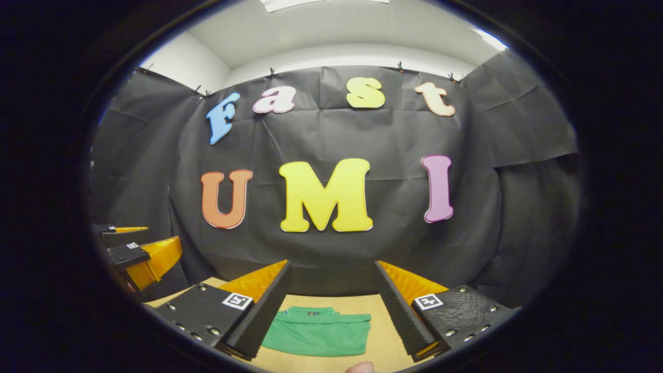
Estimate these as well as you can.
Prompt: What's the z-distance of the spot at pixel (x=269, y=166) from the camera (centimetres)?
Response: 67.0

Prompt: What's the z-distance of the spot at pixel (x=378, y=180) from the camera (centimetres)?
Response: 63.6

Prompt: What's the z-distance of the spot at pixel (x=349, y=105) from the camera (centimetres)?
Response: 71.6

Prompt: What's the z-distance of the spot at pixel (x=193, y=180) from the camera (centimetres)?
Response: 66.0

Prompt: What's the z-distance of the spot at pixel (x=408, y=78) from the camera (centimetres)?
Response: 73.9

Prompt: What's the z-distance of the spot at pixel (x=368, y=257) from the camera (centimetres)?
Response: 58.7

